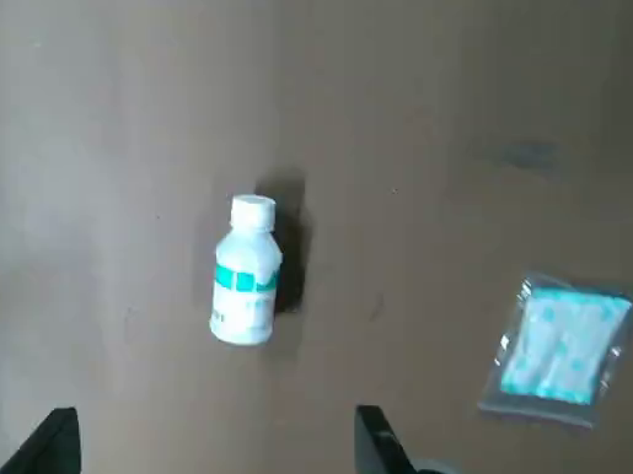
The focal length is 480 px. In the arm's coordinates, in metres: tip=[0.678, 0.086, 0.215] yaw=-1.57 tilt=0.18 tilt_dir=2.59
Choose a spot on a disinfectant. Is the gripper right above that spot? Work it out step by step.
Disinfectant: at (243, 286)
Spot straight below the gripper: (259, 259)
Offset right in the image: about -0.010 m
Offset up in the image: about -0.018 m
Image right, in the arm's axes = (cos(yaw), sin(yaw)) = (cos(-1.57), sin(-1.57)) = (0.001, -1.000)
Image up, in the arm's axes = (-sin(yaw), cos(yaw)) = (1.000, 0.001)
Move = offset right * image right + offset up * image up = -0.010 * (0.001, -1.000) + (-0.018) * (1.000, 0.001) = (-0.018, 0.010) m
Target = tip + move = (0.678, 0.086) + (-0.018, 0.010) = (0.660, 0.096) m
Distance to move = sqrt((-0.018)^2 + 0.010^2) = 0.021 m
Lined up (within 0.02 m)? 0.021 >= 0.02, so no
